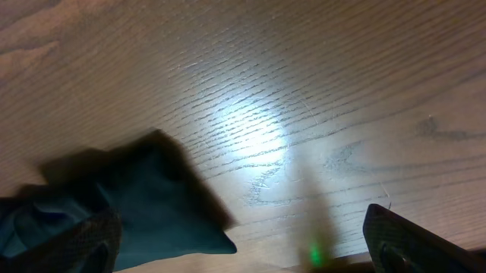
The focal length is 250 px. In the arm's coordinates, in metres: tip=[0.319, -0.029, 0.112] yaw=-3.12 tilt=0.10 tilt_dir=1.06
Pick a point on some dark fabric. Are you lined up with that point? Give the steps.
Dark fabric: at (139, 186)
Spot straight below the gripper: (249, 102)
Offset right in the picture: about -0.099 m
Offset up in the picture: about -0.074 m
Picture right, in the arm's axes = (cos(yaw), sin(yaw)) = (cos(-3.12), sin(-3.12)) = (-1.000, -0.022)
Picture up, in the arm's axes = (-sin(yaw), cos(yaw)) = (0.022, -1.000)
Move = offset right * picture right + offset up * picture up = -0.099 * (-1.000, -0.022) + (-0.074) * (0.022, -1.000) = (0.097, 0.076) m
New position = tip + move = (0.319, -0.029) + (0.097, 0.076) = (0.416, 0.047) m
Distance to move = sqrt(0.097^2 + 0.076^2) = 0.123 m
Lined up (within 0.02 m)? 0.123 >= 0.02, so no
